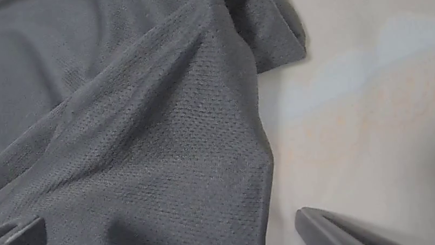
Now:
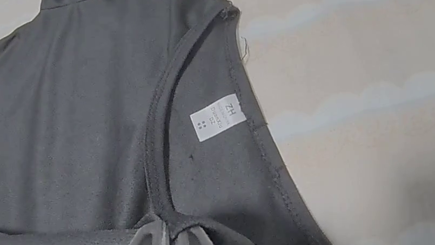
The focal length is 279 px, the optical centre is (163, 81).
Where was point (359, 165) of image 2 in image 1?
out of view
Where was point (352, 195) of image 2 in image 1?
out of view
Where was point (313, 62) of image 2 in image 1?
out of view
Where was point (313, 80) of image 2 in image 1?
out of view
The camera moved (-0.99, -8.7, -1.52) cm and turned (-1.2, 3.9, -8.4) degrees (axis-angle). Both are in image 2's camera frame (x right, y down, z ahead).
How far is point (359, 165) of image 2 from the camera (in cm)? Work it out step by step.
Same point in image 1: out of view, so can't triangulate
Estimated depth ≈ 12.1 cm
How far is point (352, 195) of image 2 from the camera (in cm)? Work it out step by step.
Same point in image 1: out of view, so can't triangulate
Estimated depth ≈ 11.5 cm
